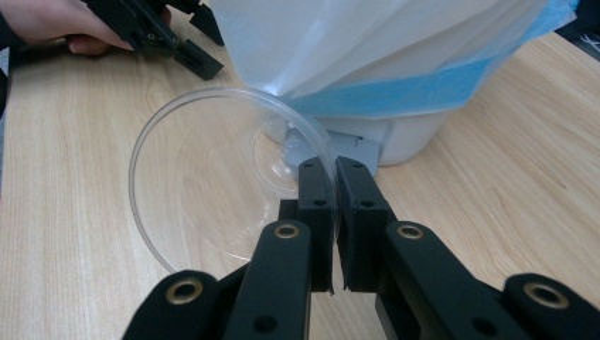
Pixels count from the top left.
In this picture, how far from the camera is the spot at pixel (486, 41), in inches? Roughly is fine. 6 inches
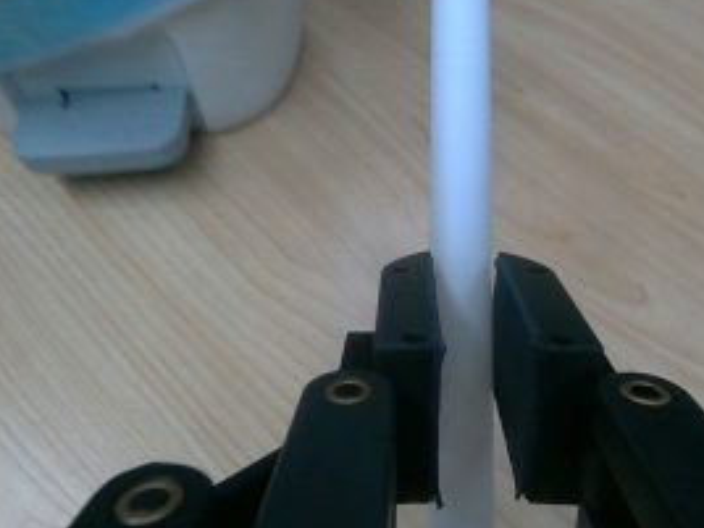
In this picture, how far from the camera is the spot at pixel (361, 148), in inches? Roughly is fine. 11 inches
